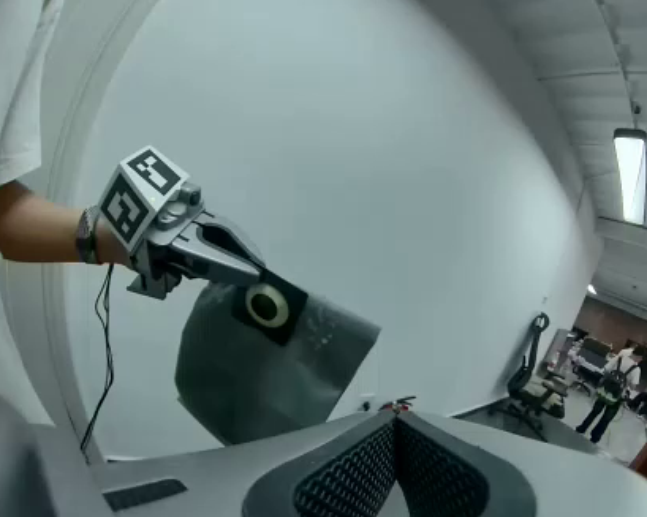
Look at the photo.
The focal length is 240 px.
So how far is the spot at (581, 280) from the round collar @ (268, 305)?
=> ~347.6 centimeters
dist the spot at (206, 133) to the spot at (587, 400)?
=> ~602.6 centimeters
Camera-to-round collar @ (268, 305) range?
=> ~27.8 centimeters
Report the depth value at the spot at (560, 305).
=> ~169.9 centimeters
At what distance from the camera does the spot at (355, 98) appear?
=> ~73.5 centimeters
